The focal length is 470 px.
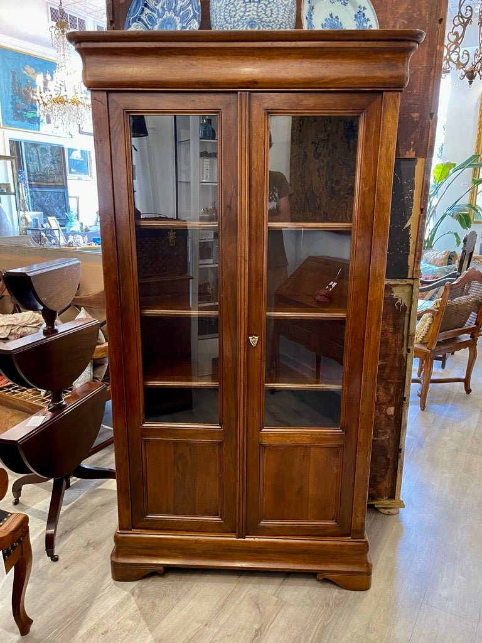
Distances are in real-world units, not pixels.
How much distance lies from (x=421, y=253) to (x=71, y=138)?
6.56 m

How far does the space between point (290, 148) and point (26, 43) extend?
6.48 m

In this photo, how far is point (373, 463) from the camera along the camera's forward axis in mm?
2299

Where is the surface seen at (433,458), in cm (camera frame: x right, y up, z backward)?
(116, -83, -280)

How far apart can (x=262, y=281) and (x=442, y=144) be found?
5759mm

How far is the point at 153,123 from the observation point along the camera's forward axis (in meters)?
1.55

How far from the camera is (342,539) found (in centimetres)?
185

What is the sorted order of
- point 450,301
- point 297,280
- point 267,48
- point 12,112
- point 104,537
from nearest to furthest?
point 267,48, point 297,280, point 104,537, point 450,301, point 12,112

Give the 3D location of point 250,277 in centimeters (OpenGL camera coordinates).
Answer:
(3, 15, -162)

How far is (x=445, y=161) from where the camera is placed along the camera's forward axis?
6.19 metres

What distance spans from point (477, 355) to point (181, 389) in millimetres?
4050

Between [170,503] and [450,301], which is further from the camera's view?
[450,301]

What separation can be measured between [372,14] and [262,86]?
0.57m

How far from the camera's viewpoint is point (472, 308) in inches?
139

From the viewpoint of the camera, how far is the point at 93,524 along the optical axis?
2.22m

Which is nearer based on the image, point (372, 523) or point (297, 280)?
point (297, 280)

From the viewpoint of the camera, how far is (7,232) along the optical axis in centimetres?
601

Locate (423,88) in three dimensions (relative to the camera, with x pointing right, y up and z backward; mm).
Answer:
(748, 953, -1903)

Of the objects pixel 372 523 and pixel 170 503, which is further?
pixel 372 523

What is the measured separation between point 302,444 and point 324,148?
1078 mm

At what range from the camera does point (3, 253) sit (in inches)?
160

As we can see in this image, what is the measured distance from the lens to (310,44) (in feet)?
4.60

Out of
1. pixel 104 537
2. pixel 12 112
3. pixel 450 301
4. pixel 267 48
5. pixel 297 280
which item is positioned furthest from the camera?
pixel 12 112
